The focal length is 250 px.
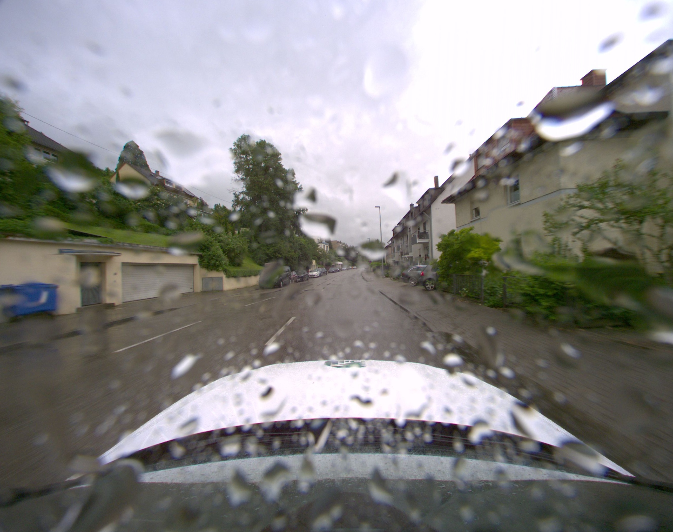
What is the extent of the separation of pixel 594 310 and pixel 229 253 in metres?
25.4

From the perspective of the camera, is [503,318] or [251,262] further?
[251,262]

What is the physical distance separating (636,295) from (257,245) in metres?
40.0

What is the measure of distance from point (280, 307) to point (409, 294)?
7021 millimetres

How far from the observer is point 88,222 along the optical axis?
2450cm

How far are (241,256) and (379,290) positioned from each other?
15.8 m

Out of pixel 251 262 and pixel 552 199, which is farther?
pixel 251 262

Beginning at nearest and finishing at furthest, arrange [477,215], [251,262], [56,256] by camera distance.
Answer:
[56,256]
[477,215]
[251,262]

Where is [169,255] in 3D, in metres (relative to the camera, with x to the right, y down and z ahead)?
(-11.38, -0.56, 16.66)

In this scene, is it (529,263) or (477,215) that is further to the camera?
(477,215)

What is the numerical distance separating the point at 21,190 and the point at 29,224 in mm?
2818

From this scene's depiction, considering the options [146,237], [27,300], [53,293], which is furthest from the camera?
[146,237]

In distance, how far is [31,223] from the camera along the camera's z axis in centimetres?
1002

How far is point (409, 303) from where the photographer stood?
1058 cm

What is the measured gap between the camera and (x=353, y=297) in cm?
1382

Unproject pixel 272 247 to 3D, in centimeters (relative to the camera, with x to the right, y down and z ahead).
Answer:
(-931, -232, 3404)

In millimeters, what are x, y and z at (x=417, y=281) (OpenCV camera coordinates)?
(5102, 1132, 16919)

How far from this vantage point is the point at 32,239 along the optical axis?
31.9 ft

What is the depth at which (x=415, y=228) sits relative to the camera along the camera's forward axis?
107 ft

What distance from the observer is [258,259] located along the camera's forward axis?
33.4m

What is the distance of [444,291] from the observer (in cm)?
1184

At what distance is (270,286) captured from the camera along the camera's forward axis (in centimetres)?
2193

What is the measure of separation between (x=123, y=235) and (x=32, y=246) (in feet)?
48.6
